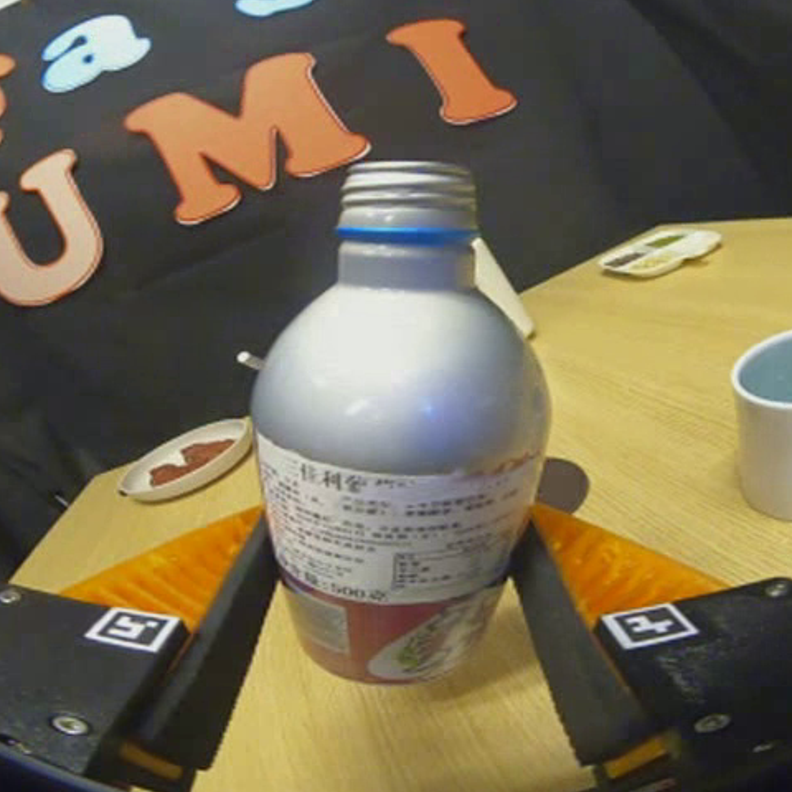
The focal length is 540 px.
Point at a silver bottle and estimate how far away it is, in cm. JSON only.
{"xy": [398, 421], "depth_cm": 8.9}
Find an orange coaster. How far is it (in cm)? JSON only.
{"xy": [169, 568], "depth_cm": 10.1}
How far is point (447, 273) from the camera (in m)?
0.099
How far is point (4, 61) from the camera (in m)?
0.612
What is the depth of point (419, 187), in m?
0.095
